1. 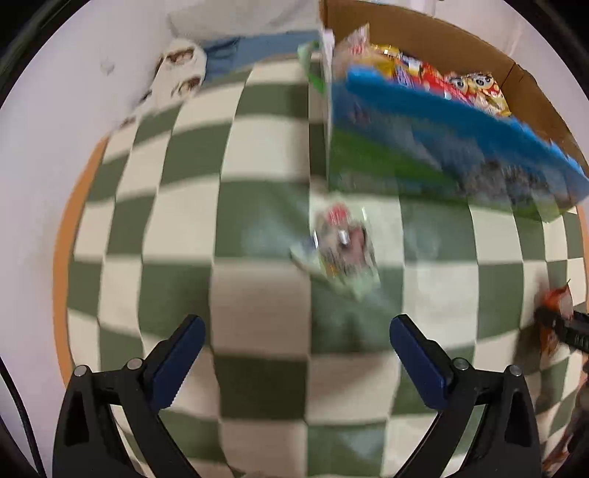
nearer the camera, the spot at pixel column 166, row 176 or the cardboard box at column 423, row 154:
the cardboard box at column 423, row 154
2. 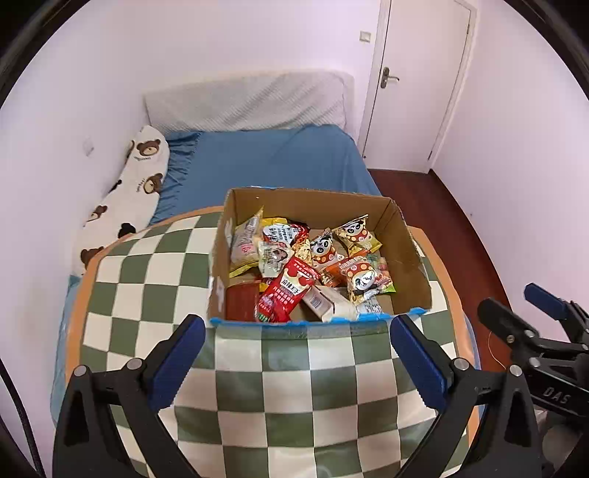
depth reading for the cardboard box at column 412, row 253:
37.8 cm
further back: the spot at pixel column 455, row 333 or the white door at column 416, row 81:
the white door at column 416, row 81
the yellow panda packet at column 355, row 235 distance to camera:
46.0 cm
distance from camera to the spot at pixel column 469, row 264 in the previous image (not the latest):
16.4 cm
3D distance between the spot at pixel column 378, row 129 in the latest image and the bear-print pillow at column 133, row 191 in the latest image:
188.9 cm
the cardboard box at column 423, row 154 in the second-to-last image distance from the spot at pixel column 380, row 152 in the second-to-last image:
3.1 cm
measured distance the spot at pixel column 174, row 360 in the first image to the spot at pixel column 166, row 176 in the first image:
20.1 cm
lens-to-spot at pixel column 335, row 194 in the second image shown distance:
42.8 cm
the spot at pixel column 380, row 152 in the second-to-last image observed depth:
12.9 cm
